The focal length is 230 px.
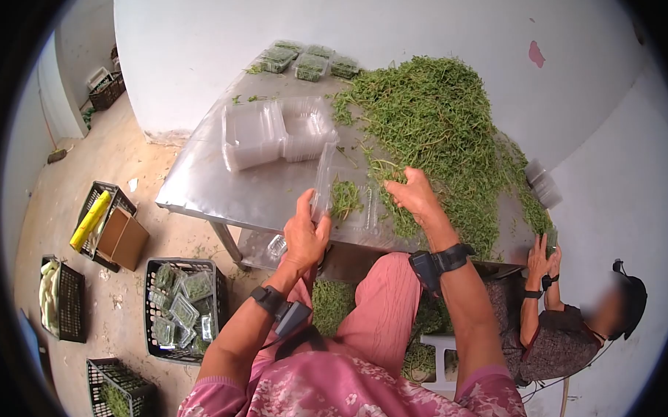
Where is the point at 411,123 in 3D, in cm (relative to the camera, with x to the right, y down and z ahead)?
(22.7, -25.7, 61.2)

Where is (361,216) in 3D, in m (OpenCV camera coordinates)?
(0.057, 0.016, 0.458)

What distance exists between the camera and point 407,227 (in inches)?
19.22

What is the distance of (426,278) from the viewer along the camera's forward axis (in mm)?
331

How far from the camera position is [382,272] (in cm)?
44.5

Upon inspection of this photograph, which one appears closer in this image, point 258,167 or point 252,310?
point 252,310

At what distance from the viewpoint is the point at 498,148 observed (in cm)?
88.3

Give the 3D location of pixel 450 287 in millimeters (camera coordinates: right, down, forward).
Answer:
(190, 131, 321)

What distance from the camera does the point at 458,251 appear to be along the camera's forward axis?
1.010 feet

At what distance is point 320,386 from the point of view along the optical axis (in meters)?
0.236

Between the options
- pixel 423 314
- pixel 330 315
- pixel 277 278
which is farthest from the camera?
pixel 423 314

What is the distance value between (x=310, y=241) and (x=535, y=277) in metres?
0.723

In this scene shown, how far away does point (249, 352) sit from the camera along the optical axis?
27.5 centimetres

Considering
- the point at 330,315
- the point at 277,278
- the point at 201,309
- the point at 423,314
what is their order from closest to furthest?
1. the point at 277,278
2. the point at 201,309
3. the point at 330,315
4. the point at 423,314

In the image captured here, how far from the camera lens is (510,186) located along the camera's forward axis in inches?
29.10

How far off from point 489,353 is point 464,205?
44.7 cm

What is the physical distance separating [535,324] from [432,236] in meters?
0.612

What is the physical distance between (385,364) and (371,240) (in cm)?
27.1

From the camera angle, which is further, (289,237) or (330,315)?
(330,315)

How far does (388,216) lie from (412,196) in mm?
159

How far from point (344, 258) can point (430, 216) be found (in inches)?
29.45

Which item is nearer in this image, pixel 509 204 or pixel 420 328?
pixel 509 204

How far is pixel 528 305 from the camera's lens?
47.7cm
